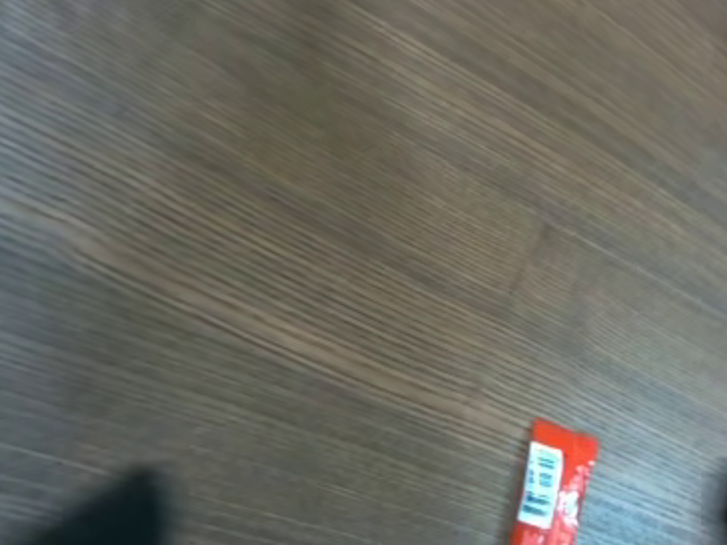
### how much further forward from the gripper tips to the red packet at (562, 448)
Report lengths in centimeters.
Roughly 14.9 centimeters

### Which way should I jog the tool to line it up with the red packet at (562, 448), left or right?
Right

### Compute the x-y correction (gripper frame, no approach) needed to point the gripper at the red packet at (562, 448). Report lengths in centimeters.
5.1 centimeters to the right, 12.3 centimeters down

